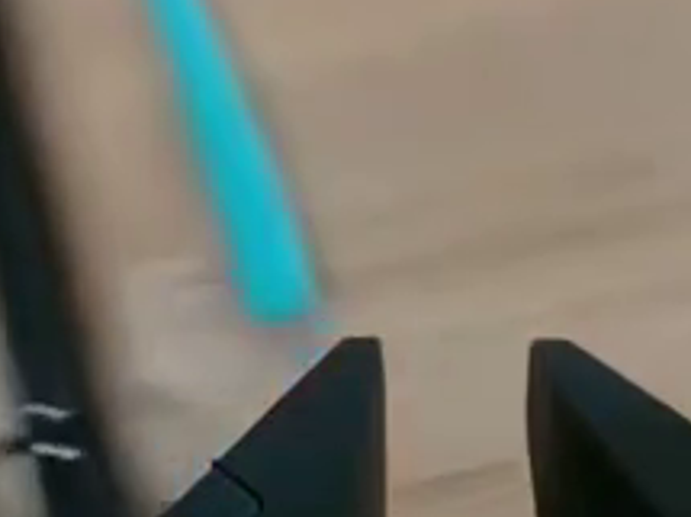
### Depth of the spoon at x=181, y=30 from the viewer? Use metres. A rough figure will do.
0.30 m.

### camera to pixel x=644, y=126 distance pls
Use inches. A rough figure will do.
11 in.

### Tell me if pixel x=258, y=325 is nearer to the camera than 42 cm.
Yes.

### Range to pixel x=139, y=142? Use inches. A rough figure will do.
12 in.

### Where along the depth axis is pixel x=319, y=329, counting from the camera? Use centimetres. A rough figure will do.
30 cm.

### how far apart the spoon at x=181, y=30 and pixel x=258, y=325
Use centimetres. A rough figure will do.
9 cm.

